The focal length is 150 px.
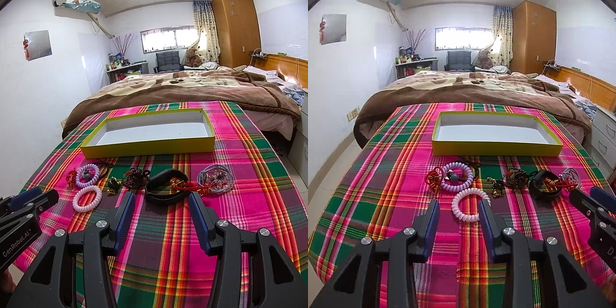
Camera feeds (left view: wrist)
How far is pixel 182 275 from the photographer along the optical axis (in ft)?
0.355

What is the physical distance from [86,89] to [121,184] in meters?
2.237

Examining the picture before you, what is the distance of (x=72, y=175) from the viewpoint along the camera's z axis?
24.8 centimetres

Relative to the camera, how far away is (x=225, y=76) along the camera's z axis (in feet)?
3.507

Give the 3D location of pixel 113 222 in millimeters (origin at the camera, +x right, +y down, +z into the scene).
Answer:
(-25, 41, 78)

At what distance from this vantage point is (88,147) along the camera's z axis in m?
0.287

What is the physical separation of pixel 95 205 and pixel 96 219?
2.4cm

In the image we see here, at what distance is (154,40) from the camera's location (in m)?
2.357

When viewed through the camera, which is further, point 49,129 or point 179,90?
point 49,129

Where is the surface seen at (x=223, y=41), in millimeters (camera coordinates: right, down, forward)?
(1155, -1960, 1737)

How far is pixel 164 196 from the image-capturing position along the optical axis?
0.615 ft

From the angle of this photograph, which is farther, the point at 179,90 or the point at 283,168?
the point at 179,90

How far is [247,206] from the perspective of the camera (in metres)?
0.157

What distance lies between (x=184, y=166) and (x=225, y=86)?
0.948 meters

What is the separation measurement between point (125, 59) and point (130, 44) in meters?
0.379

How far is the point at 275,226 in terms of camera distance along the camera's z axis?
11.7 cm

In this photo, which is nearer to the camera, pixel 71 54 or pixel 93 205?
pixel 93 205

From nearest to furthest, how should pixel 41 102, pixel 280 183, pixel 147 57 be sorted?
pixel 280 183 < pixel 41 102 < pixel 147 57

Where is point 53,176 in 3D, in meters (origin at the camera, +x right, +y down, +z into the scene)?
(-0.240, 0.051, 0.285)

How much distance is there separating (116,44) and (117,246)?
3430 mm

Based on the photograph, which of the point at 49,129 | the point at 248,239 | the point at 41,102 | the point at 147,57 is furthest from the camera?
the point at 147,57

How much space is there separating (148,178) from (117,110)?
1.401ft

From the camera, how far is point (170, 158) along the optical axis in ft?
0.874
